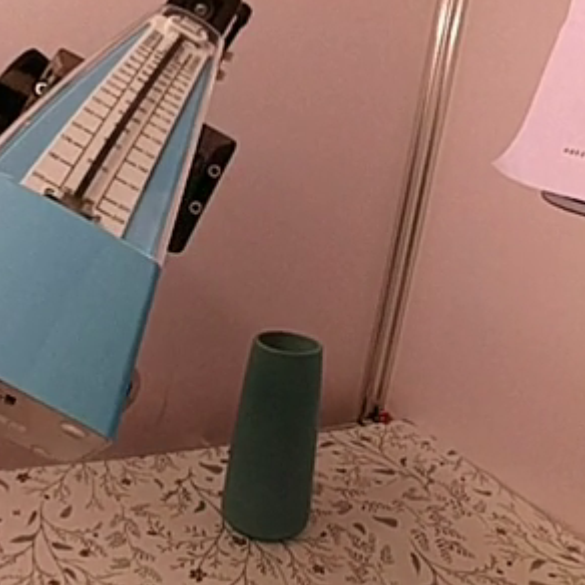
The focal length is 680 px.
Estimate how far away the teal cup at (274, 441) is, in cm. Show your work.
Physical size ≈ 22.4 cm
Opposite edges: (261, 540), (290, 334)
Apparent size = √((290 − 261)² + (540 − 334)²) = 208 px
Distance from the camera = focal length × physical size / apparent size = 680 × 22.4 / 208 = 73.2 cm
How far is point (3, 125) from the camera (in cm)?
37.3
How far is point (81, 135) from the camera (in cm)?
22.6
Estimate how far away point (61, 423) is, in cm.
17.6
